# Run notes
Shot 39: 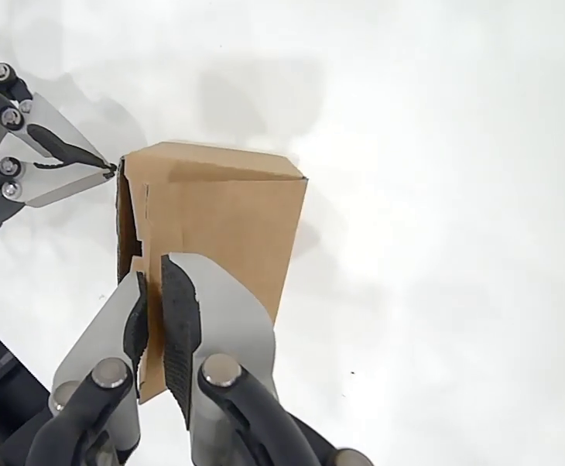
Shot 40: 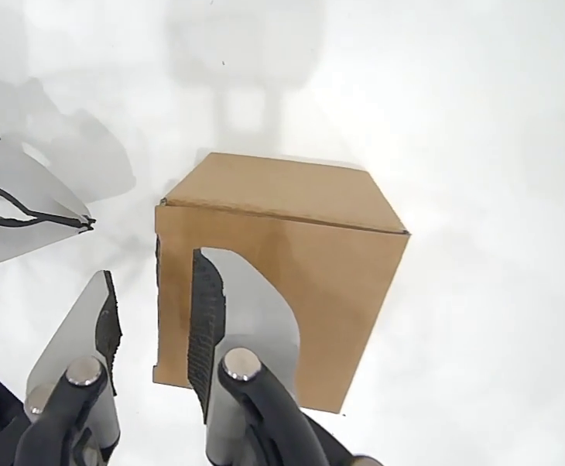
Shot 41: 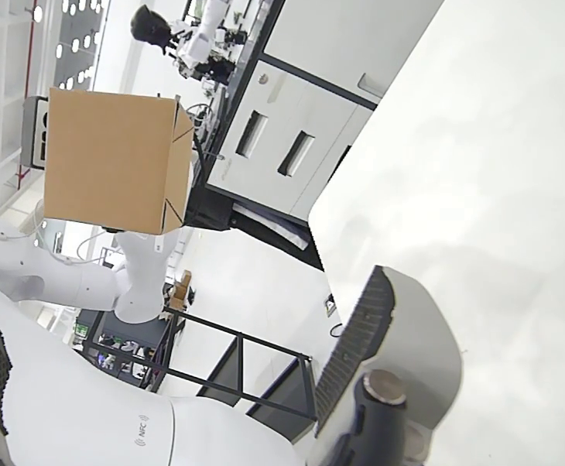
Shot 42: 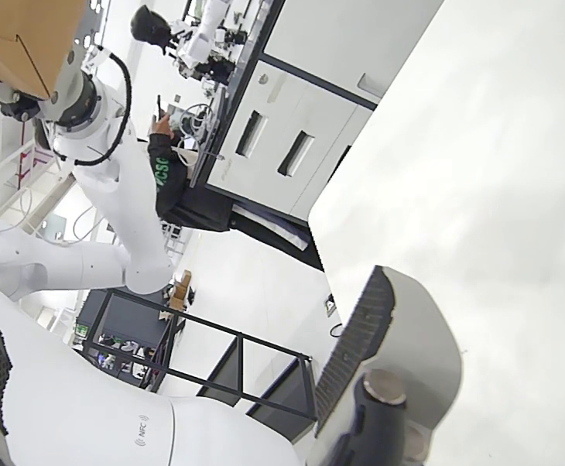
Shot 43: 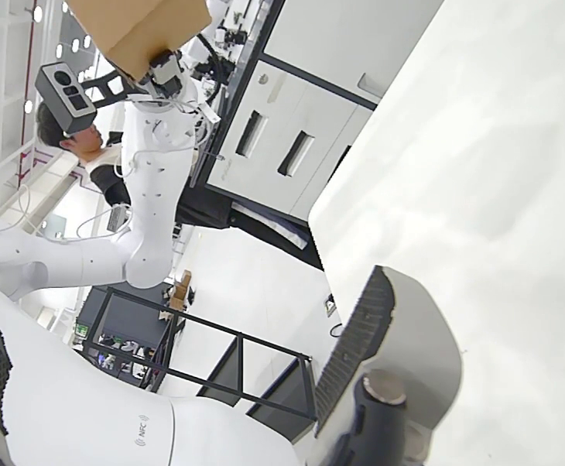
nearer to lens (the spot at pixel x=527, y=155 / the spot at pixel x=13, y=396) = The spot at pixel x=13, y=396
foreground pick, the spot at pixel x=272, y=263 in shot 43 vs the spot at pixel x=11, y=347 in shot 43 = The spot at pixel x=11, y=347 in shot 43
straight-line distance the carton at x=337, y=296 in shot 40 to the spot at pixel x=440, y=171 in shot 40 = 100 millimetres
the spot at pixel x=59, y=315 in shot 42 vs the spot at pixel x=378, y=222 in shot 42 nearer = The spot at pixel x=378, y=222 in shot 42
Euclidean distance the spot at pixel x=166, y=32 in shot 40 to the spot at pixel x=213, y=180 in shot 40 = 87 millimetres
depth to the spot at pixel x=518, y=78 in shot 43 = 460 millimetres
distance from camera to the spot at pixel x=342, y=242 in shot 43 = 663 millimetres
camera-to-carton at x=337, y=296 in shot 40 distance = 132 millimetres
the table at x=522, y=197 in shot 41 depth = 397 millimetres
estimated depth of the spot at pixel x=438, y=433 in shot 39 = 285 millimetres
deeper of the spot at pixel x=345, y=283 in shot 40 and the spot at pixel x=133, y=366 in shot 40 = The spot at pixel x=133, y=366 in shot 40
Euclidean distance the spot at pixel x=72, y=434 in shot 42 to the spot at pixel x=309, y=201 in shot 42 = 907 millimetres
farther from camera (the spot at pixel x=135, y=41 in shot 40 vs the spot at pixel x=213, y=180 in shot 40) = The spot at pixel x=135, y=41 in shot 40
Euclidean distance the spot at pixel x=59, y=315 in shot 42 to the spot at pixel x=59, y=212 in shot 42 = 1992 millimetres
